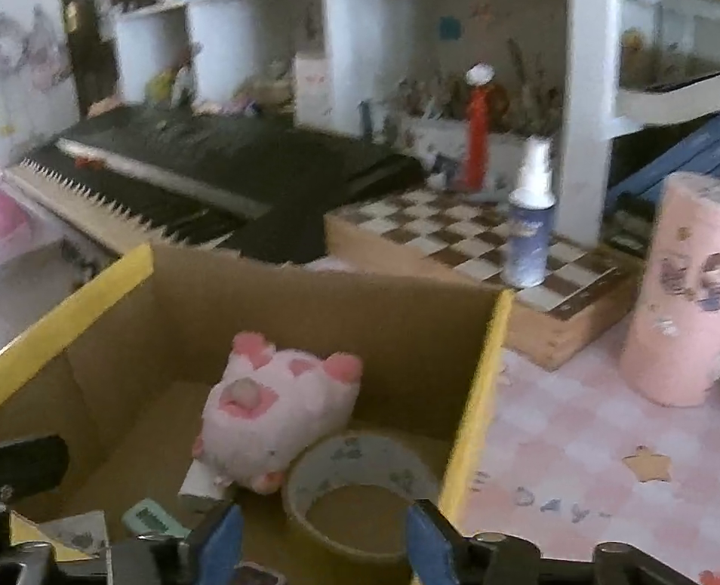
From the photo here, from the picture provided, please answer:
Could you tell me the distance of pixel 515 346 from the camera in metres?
0.444

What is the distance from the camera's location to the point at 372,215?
580 millimetres

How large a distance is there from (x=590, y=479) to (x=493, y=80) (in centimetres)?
64.2

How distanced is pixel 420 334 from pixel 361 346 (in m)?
0.039

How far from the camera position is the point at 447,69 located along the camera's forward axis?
887 millimetres

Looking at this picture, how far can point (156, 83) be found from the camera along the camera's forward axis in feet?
4.108

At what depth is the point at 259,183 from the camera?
2.238ft

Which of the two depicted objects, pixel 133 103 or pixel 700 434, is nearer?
pixel 700 434

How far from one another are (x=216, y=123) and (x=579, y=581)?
0.947 meters

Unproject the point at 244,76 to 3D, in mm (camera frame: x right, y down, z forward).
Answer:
(-233, -460, 1105)

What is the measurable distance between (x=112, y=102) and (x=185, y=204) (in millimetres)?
1274

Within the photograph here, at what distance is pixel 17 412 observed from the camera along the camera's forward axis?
0.258 meters

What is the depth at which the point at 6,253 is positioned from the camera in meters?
2.207

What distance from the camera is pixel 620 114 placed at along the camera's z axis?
0.477 meters

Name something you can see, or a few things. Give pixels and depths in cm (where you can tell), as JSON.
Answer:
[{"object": "yellow cardboard box", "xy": [481, 367]}, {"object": "tape roll", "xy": [357, 492], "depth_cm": 31.3}, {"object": "pink cylinder", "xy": [689, 292], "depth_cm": 34.4}, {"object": "chessboard box", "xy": [493, 262], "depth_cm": 48.2}, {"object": "pink plush pig", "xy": [278, 405], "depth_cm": 27.8}]

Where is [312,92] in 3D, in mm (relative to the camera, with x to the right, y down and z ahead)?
(-72, -327, 874)

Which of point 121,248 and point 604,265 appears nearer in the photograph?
point 604,265

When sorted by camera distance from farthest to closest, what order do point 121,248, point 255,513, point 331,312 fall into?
point 121,248 → point 331,312 → point 255,513
